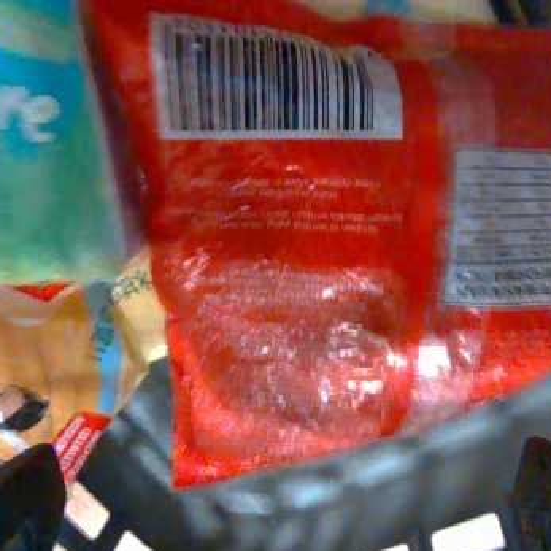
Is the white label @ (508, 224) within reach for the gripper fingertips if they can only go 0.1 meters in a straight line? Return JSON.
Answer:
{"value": true}
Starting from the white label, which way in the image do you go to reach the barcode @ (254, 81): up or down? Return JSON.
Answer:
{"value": "up"}
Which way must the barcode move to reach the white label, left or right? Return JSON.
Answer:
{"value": "right"}
